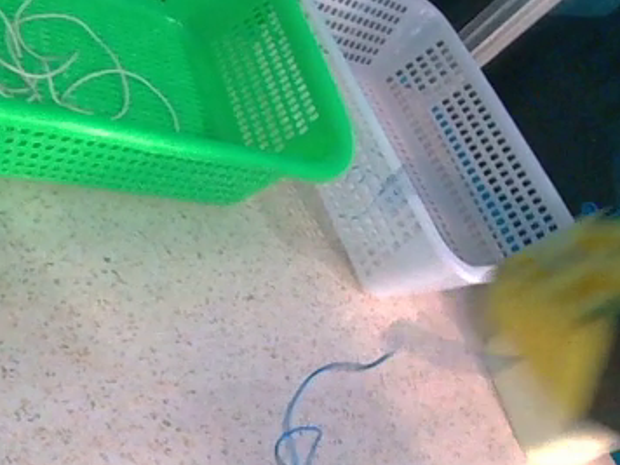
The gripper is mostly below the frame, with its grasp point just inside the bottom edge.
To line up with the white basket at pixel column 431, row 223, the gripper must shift right.
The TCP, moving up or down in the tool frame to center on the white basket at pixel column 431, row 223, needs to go 6.2 inches down.
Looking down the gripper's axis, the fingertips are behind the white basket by 13.9 inches.
